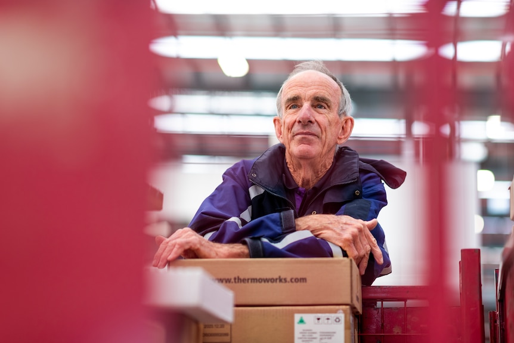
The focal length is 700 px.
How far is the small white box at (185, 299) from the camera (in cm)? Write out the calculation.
Endpoints: (146, 295), (233, 295)
True size ≈ 12.3 cm
Apparent size = 233 - 146 = 87 px
Distance = focal length · true size / apparent size = 700 · 12.3 / 87 = 99.0 cm
